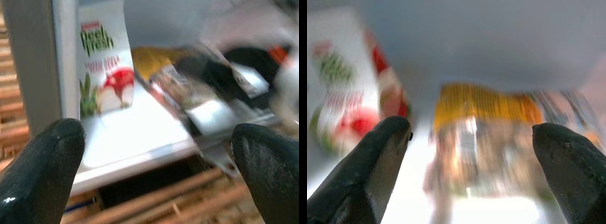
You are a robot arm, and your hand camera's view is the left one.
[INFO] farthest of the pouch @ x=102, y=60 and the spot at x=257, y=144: pouch @ x=102, y=60
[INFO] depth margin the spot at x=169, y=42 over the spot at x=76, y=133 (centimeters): 33.1
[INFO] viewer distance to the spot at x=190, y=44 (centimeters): 41.2
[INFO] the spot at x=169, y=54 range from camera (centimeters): 33.6
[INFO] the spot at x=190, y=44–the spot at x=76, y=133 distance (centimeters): 36.1
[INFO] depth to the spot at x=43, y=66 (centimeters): 12.7
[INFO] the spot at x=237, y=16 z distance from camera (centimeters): 42.4
